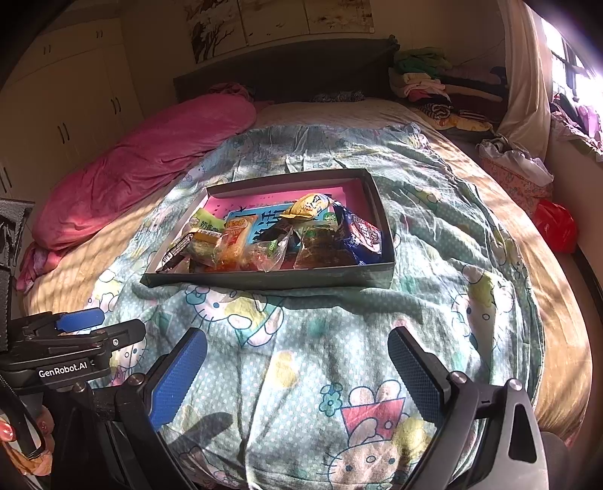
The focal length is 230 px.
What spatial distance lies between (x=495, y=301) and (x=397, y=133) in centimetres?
58.0

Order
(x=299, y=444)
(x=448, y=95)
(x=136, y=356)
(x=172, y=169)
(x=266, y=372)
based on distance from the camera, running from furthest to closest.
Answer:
(x=448, y=95)
(x=172, y=169)
(x=136, y=356)
(x=266, y=372)
(x=299, y=444)

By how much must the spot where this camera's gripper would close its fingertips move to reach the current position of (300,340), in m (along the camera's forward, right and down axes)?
(0.081, 0.000, 0.035)

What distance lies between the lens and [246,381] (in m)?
0.184

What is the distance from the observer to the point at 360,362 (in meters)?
0.181

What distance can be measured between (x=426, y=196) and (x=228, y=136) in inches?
33.60

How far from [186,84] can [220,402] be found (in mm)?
2664

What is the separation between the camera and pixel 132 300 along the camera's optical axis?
9.83 inches

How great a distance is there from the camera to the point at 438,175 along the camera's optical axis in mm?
390

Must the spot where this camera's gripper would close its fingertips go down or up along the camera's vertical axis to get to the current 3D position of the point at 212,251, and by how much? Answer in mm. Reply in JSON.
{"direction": "up", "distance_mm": 50}

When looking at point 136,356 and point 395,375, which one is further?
point 136,356

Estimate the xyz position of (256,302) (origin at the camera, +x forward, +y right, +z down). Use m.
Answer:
(0.234, -0.044, 0.039)

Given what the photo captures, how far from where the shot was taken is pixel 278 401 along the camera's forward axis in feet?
0.555

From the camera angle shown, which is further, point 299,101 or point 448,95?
point 299,101

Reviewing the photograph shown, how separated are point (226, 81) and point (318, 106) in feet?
3.777

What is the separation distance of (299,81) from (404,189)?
1.875 metres

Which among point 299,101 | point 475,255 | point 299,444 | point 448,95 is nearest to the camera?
point 299,444

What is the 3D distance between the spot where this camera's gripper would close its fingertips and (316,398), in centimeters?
8.6

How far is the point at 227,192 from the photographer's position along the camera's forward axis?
411 mm

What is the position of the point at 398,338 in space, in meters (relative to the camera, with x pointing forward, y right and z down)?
(0.100, 0.048, 0.036)

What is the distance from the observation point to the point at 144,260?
321 mm

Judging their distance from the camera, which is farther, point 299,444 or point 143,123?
point 143,123

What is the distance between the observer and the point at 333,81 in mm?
1473

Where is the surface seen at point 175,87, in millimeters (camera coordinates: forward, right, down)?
(1643, -1307, -1864)

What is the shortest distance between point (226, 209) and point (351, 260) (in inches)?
10.42

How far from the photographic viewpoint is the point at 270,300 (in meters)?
0.237

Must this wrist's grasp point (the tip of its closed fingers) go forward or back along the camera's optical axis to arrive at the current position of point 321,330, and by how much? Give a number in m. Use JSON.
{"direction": "forward", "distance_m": 0.082}
